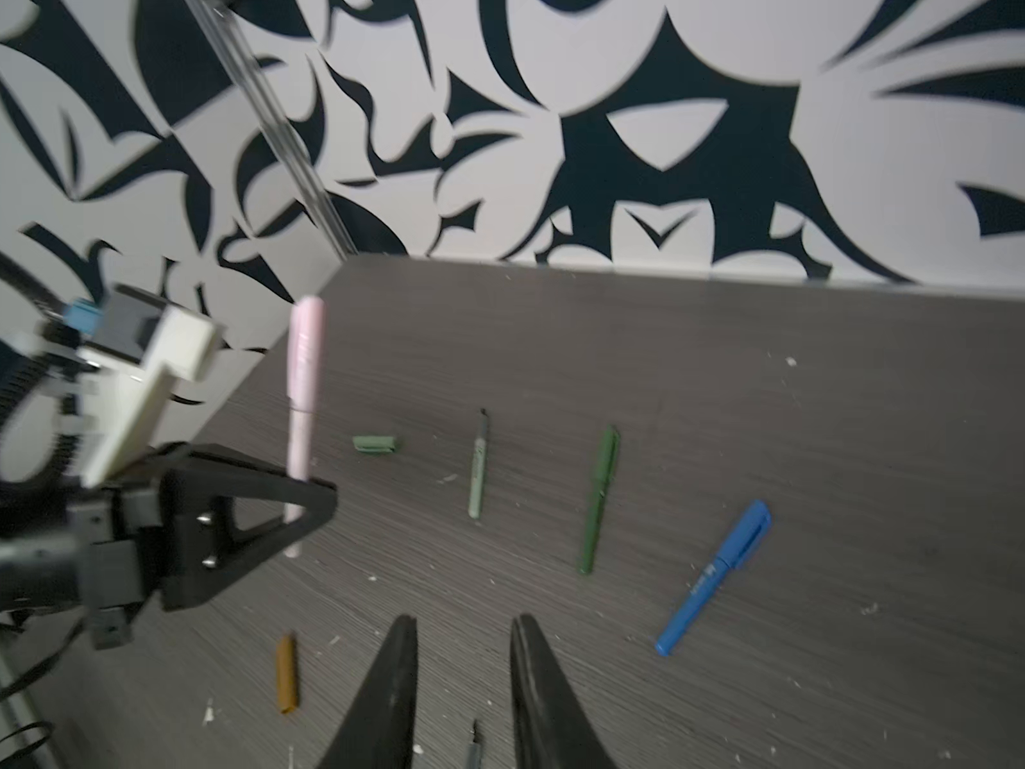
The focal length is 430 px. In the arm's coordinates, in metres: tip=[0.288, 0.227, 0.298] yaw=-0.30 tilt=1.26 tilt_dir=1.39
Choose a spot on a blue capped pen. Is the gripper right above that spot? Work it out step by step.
Blue capped pen: pixel (715, 575)
Where the gripper would land: (603, 768)
Offset right in the image ≈ 0.107 m
Offset up in the image ≈ 0.101 m
Image right, in the arm's axes = (cos(yaw), sin(yaw)) = (cos(-0.30), sin(-0.30)) = (0.955, -0.296)
Image up, in the arm's axes = (-sin(yaw), cos(yaw)) = (0.296, 0.955)
Move = offset right * image right + offset up * image up = 0.107 * (0.955, -0.296) + 0.101 * (0.296, 0.955) = (0.132, 0.065) m
Target = tip + move = (0.288, 0.227) + (0.132, 0.065) = (0.420, 0.292) m
Distance to move = sqrt(0.132^2 + 0.065^2) = 0.147 m
Lined up (within 0.02 m)? 0.147 >= 0.02, so no
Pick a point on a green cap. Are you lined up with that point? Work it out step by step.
Green cap: pixel (375, 443)
Where the gripper would land: (603, 768)
Offset right in the image ≈ -0.199 m
Offset up in the image ≈ 0.286 m
Image right, in the arm's axes = (cos(yaw), sin(yaw)) = (cos(-0.30), sin(-0.30)) = (0.955, -0.296)
Image up, in the arm's axes = (-sin(yaw), cos(yaw)) = (0.296, 0.955)
Move = offset right * image right + offset up * image up = -0.199 * (0.955, -0.296) + 0.286 * (0.296, 0.955) = (-0.105, 0.332) m
Target = tip + move = (0.288, 0.227) + (-0.105, 0.332) = (0.183, 0.559) m
Distance to move = sqrt((-0.105)^2 + 0.332^2) = 0.348 m
Lined up (within 0.02 m)? 0.348 >= 0.02, so no
